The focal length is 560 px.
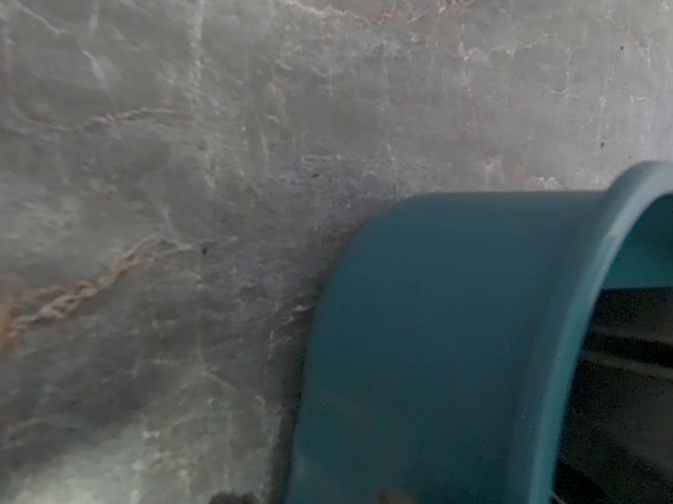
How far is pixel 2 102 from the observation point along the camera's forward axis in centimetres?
8.4

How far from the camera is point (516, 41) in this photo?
18.9 cm

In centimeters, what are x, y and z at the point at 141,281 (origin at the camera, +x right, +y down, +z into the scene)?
(-3.7, 0.5, 10.5)

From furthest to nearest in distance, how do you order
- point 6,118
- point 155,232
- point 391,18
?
point 391,18
point 155,232
point 6,118

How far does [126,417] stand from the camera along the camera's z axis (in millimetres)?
107

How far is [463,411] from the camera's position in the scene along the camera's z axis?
10.1 centimetres

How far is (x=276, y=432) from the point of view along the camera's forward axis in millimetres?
136

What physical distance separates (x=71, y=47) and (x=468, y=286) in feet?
0.266

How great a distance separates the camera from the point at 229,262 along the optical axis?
0.390 feet

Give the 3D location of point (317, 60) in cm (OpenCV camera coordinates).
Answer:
(-0.5, -4.2, 12.9)

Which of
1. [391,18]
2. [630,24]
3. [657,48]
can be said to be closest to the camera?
[391,18]

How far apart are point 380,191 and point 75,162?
8.0 centimetres

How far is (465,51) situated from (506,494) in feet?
0.397

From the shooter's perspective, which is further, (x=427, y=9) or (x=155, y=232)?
(x=427, y=9)

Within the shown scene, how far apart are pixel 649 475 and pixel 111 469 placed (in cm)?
9.1

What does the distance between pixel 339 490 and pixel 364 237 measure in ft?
0.169

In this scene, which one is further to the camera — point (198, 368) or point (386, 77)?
point (386, 77)

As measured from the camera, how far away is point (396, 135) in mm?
152

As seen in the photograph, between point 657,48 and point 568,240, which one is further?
point 657,48

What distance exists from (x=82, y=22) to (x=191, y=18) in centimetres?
2.1

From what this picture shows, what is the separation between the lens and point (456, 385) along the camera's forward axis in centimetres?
10.3

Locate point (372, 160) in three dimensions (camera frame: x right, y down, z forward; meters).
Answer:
(0.009, -0.023, 0.146)

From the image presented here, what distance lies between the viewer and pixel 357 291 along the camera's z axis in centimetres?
12.7
